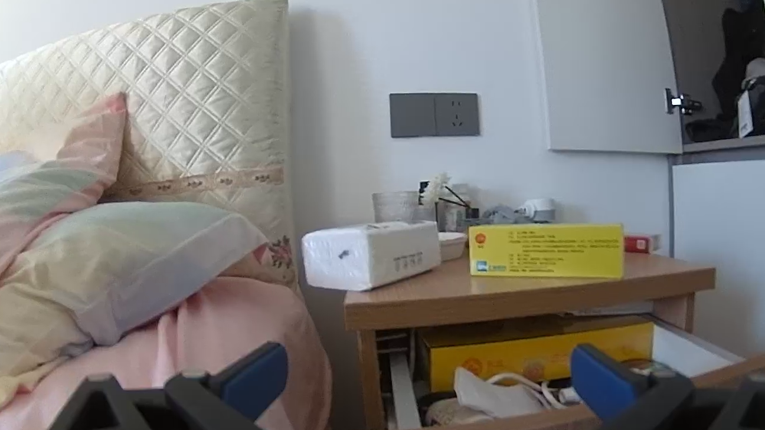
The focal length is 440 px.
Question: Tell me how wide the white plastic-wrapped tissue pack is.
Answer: 5.9 cm

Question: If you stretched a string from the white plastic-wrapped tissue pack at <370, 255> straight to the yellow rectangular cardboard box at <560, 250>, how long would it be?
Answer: 18.5 cm

